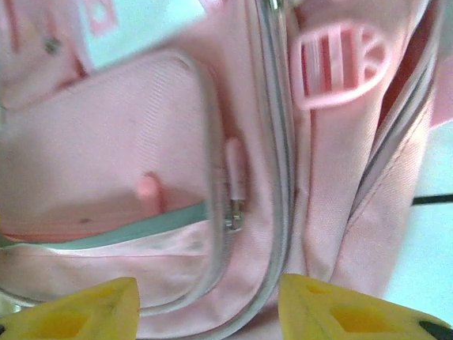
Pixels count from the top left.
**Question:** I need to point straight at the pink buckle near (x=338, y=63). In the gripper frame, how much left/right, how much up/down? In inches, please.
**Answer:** 2.2 inches to the right, then 2.2 inches up.

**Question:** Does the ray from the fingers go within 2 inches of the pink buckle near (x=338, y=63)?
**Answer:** Nope.

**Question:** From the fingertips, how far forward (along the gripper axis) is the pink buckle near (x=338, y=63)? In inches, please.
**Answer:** About 2.7 inches.

